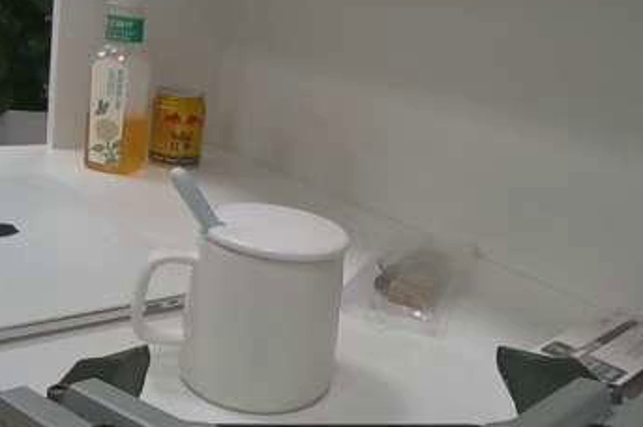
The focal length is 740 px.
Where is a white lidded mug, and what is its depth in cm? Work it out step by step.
Pixel: (257, 313)
Endpoints: (212, 403), (275, 204)
Span in the image = √((275 - 212)² + (403 - 204)²) = 209 px
Physical span ≈ 12.0 cm
Distance = focal length × physical span / span in the image = 740 × 12.0 / 209 = 42.5 cm
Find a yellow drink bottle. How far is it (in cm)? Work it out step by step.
Pixel: (120, 83)
Endpoints: (90, 78), (150, 81)
Span in the image = √((150 - 90)² + (81 - 78)²) = 60 px
Physical span ≈ 6.5 cm
Distance = focal length × physical span / span in the image = 740 × 6.5 / 60 = 80.2 cm
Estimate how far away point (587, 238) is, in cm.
63.1
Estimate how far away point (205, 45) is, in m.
0.995
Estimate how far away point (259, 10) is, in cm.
95.0
